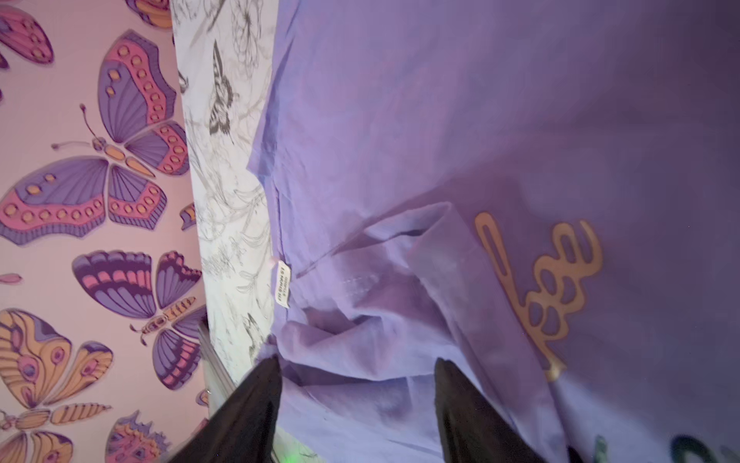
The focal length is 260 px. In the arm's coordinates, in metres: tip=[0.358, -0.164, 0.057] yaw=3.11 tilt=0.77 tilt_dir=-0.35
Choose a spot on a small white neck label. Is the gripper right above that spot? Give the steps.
Small white neck label: pixel (283, 271)
Going straight down, the gripper lands at: (403, 334)
Error right in the picture: about -0.139 m
Error up in the picture: about -0.019 m (measured in the arm's xy plane; from this camera angle, the point appears above the landing spot)
Picture right, in the arm's axes = (cos(yaw), sin(yaw)) = (cos(3.11), sin(3.11)) = (-1.000, 0.032)
Picture up, in the arm's axes = (-sin(yaw), cos(yaw)) = (-0.032, -1.000)
Move = error right * picture right + error up * picture up = -0.139 * (-1.000, 0.032) + (-0.019) * (-0.032, -1.000) = (0.140, 0.015) m
Target = tip + move = (0.358, -0.164) + (0.140, 0.015) = (0.498, -0.149) m
Distance to move = sqrt(0.140^2 + 0.015^2) = 0.141 m
Lined up (within 0.02 m)? 0.141 >= 0.02, so no
